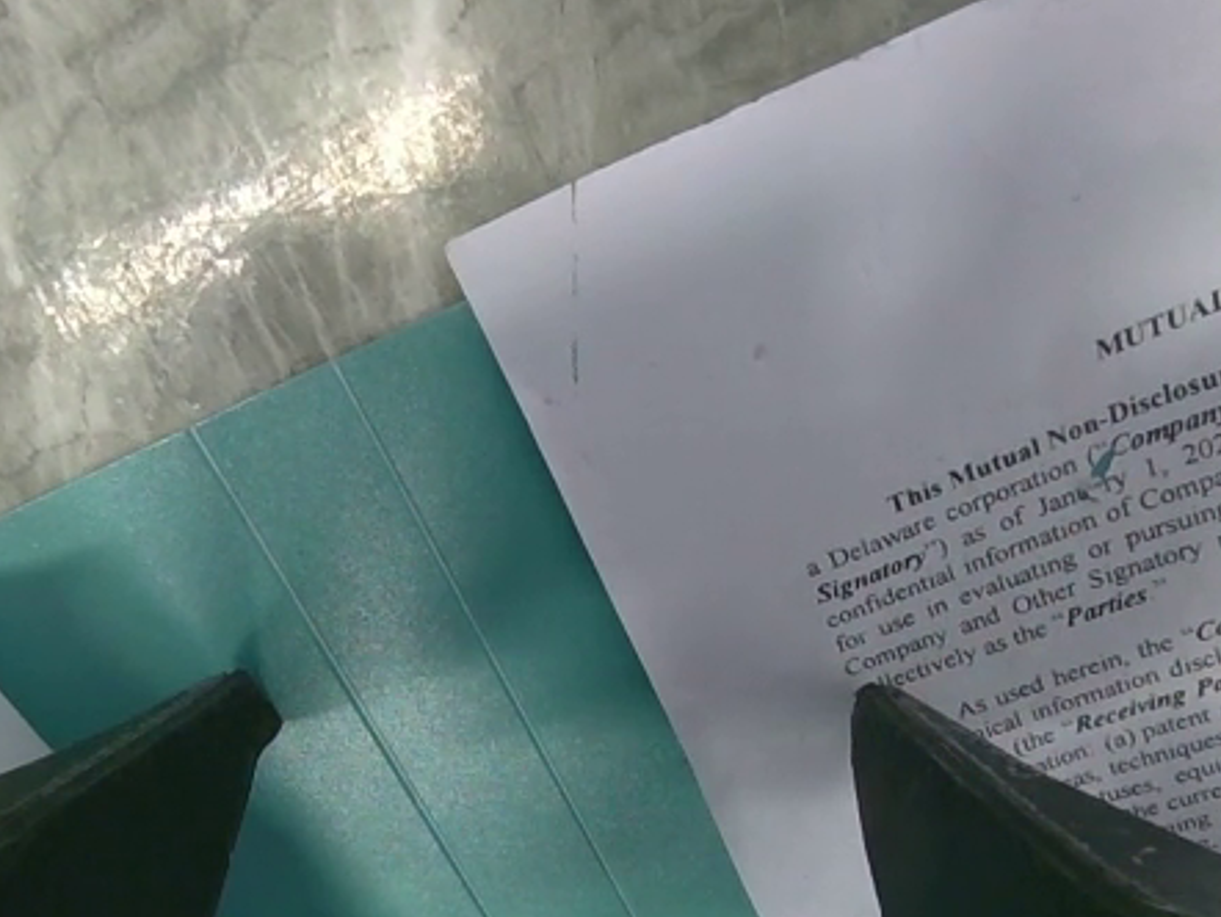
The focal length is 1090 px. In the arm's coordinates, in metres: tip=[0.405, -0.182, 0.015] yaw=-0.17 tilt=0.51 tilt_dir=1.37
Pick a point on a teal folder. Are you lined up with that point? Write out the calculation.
Teal folder: pixel (479, 890)
Where the gripper would land: (547, 693)
Error right in the image: about -0.011 m
Error up in the image: about -0.035 m
Image right, in the arm's axes = (cos(yaw), sin(yaw)) = (cos(-0.17), sin(-0.17)) = (0.986, -0.169)
Image up, in the arm's axes = (-sin(yaw), cos(yaw)) = (0.169, 0.986)
Move = error right * image right + error up * image up = -0.011 * (0.986, -0.169) + (-0.035) * (0.169, 0.986) = (-0.017, -0.033) m
New position = tip + move = (0.405, -0.182) + (-0.017, -0.033) = (0.388, -0.215) m
Length of the move = sqrt((-0.017)^2 + (-0.033)^2) = 0.037 m
Lined up (within 0.02 m)? 0.037 >= 0.02, so no
